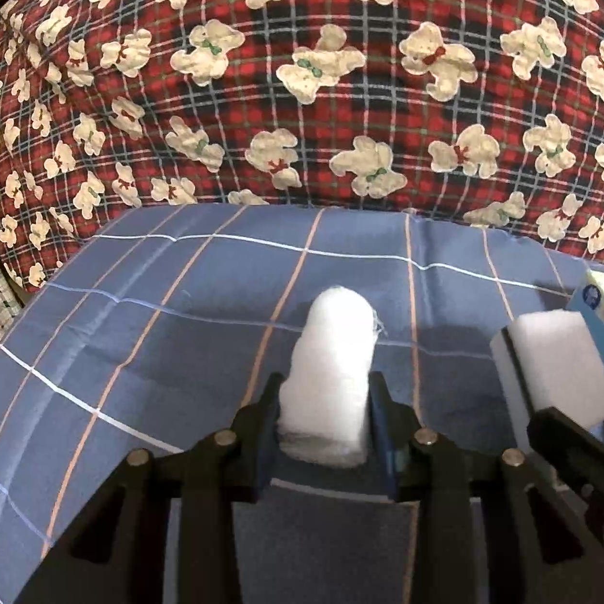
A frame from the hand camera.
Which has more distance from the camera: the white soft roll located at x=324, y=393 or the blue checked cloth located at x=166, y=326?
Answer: The blue checked cloth
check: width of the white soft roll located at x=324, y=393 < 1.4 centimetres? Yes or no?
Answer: No
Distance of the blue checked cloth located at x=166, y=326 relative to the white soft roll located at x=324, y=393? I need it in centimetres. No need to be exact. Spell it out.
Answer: Fourteen centimetres
